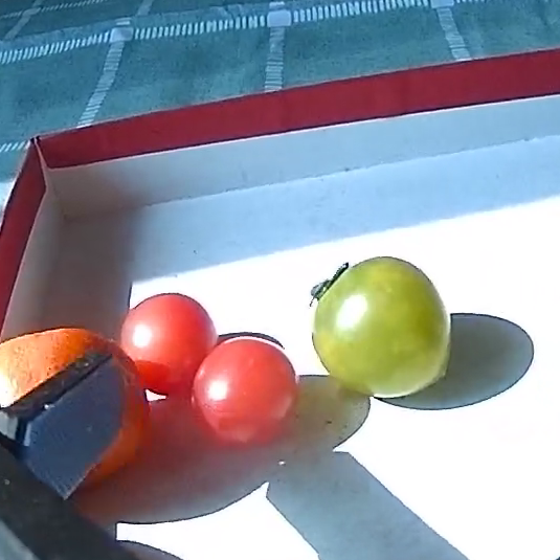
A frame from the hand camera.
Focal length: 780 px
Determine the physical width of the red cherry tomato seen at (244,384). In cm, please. 2.5cm
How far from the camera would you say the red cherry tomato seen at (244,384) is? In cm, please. 17.7cm
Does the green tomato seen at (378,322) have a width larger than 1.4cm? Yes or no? Yes
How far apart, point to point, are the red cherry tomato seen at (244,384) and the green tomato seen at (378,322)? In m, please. 0.036m
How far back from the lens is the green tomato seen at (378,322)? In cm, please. 18.7cm
